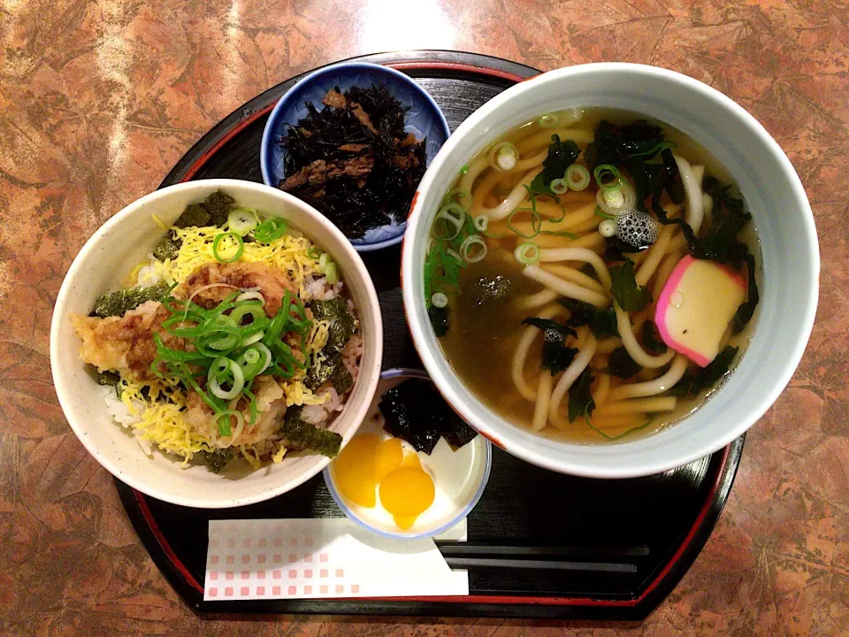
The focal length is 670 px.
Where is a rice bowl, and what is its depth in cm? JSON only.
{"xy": [205, 296], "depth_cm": 33.2}
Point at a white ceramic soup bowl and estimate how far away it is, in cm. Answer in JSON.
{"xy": [769, 219], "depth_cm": 31.2}
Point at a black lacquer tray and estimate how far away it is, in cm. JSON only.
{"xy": [514, 489], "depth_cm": 40.1}
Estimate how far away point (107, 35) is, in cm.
46.4
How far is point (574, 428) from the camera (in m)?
0.338
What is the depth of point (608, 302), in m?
0.348
